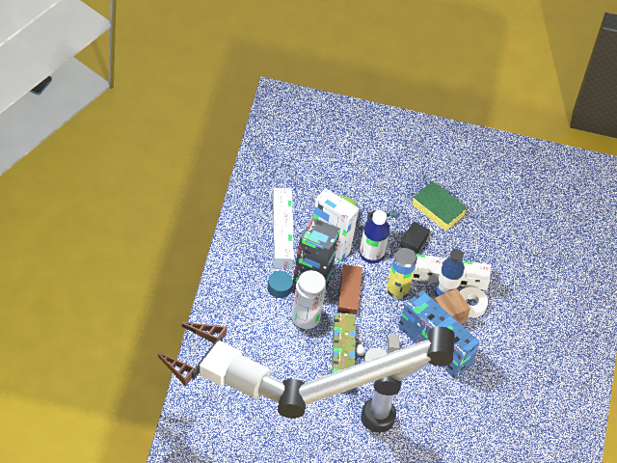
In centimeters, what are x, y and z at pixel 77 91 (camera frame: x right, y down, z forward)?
(-65.7, -39.9, 550.6)

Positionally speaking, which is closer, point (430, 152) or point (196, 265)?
point (430, 152)

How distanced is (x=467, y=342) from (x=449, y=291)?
0.543 feet

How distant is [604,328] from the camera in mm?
4408

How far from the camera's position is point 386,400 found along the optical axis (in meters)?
4.104

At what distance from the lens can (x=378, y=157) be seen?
4.636 meters

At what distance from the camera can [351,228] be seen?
4.362m

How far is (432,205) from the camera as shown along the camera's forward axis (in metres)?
4.526

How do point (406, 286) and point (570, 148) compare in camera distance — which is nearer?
point (406, 286)

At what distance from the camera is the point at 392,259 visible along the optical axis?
4.324 metres

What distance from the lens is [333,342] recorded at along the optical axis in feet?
14.064

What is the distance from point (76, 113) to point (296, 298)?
1.446 metres

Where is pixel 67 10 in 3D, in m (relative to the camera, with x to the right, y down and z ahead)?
(-0.664, -0.610, 5.338)

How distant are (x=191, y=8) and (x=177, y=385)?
1838 mm

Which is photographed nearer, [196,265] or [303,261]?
[303,261]

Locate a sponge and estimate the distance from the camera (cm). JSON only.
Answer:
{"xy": [439, 205], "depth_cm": 452.8}

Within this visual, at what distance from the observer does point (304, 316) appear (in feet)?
14.047

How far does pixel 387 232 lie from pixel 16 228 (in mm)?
1281

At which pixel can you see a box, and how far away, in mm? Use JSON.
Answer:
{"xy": [343, 341], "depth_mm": 4270}
